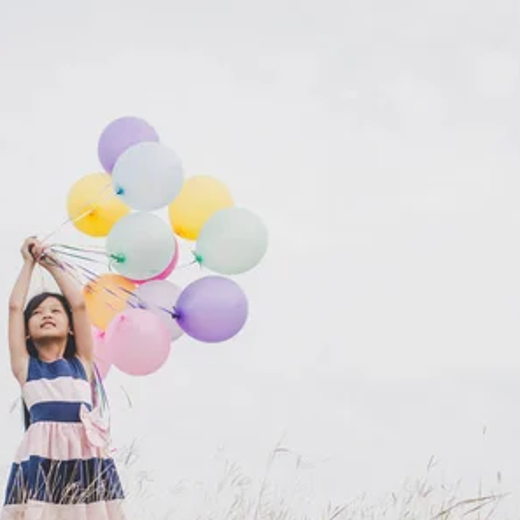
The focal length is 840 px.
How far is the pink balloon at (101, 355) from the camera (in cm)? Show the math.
Edge pixels: (94, 327), (105, 376)
True size ≈ 24.5 cm
Size in pixels = √((105 - 94)² + (376 - 327)²) = 50 px
Depth = focal length × true size / size in pixels = 840 × 24.5 / 50 = 411.6 cm
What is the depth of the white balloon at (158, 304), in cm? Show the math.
Edge pixels: (172, 282), (172, 341)
True size ≈ 28.8 cm
Size in pixels = 341 - 282 = 59 px
Depth = focal length × true size / size in pixels = 840 × 28.8 / 59 = 410.0 cm
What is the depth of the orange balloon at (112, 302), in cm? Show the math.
Edge pixels: (134, 283), (92, 325)
True size ≈ 28.7 cm
Size in pixels = √((134 - 92)² + (325 - 283)²) = 59 px
Depth = focal length × true size / size in pixels = 840 × 28.7 / 59 = 408.6 cm
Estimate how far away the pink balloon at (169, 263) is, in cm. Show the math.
Edge pixels: (131, 280), (177, 238)
True size ≈ 31.2 cm
Size in pixels = √((177 - 131)² + (280 - 238)²) = 62 px
Depth = focal length × true size / size in pixels = 840 × 31.2 / 62 = 422.7 cm
